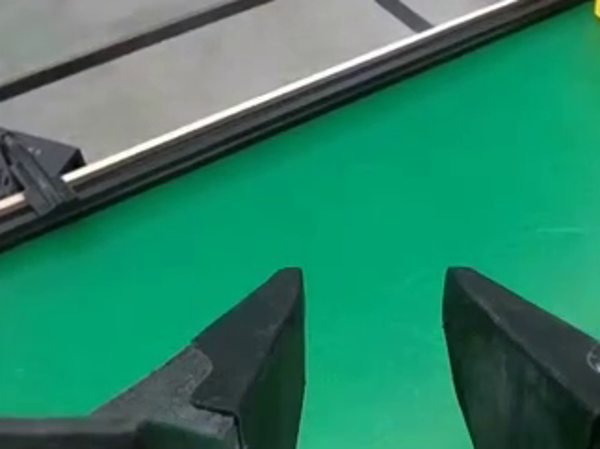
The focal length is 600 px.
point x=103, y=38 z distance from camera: 214.0 centimeters
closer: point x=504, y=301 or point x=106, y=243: Point x=504, y=301
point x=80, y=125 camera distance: 184.3 centimeters
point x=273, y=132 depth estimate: 45.3 centimeters
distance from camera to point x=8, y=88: 196.5 centimeters
